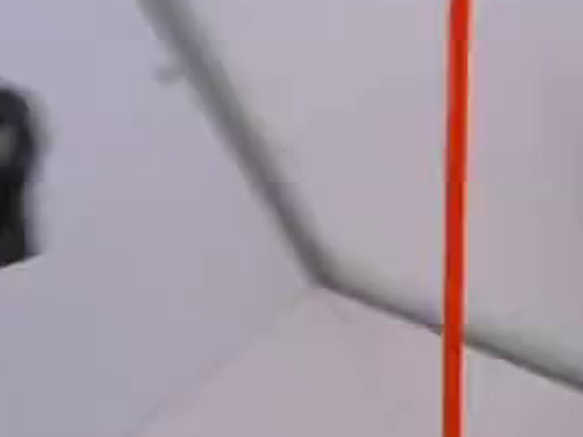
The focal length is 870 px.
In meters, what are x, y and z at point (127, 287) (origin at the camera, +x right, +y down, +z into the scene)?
(-0.170, 0.074, 0.970)

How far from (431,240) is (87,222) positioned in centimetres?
36.5

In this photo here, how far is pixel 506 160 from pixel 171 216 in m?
0.457

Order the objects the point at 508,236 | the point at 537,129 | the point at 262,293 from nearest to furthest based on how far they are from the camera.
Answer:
the point at 537,129 < the point at 508,236 < the point at 262,293

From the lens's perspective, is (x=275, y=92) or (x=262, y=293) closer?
(x=275, y=92)

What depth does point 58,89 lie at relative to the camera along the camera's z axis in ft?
3.009

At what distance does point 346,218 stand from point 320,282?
0.168 metres

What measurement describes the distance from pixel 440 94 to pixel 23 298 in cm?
49.4

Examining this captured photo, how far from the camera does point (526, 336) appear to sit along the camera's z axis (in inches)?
29.38

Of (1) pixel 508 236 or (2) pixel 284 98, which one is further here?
(2) pixel 284 98

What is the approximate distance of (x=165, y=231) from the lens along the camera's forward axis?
98.1 centimetres

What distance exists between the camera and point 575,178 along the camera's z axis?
0.567 metres

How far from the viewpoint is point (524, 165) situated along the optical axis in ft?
2.004

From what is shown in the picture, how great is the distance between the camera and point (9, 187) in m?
0.305

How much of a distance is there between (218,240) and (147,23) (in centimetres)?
24.3

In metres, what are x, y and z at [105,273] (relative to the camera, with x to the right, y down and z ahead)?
(-0.190, 0.059, 0.958)

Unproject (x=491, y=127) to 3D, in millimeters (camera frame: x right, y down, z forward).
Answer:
(144, -66, 620)

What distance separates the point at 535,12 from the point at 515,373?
1.137 feet

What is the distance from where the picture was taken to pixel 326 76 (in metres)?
0.787

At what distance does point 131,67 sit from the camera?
3.107 ft

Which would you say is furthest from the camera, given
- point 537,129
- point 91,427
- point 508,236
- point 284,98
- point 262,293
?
point 262,293

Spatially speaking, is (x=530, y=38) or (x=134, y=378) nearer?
(x=530, y=38)

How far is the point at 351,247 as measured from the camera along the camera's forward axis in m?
0.954
